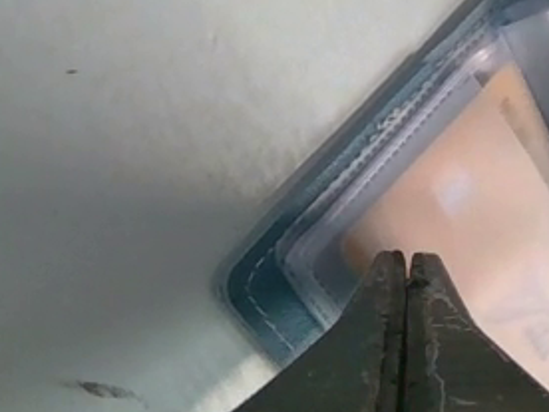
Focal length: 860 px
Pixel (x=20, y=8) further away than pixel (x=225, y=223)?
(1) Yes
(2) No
(2) No
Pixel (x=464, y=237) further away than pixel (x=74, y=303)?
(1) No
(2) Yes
(2) Yes
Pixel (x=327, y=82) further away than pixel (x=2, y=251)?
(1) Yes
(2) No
(1) Yes
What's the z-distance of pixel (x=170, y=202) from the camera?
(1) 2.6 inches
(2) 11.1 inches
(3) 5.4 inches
(3) 5.4 inches
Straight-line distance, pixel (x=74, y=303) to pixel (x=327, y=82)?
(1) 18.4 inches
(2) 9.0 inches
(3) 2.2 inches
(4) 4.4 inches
(3) 2.2 inches
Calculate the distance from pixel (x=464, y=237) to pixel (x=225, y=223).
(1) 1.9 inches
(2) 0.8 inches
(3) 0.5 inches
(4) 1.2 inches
(1) 1.9 inches
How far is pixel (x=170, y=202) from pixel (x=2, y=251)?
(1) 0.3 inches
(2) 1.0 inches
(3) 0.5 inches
(2) 1.0 inches
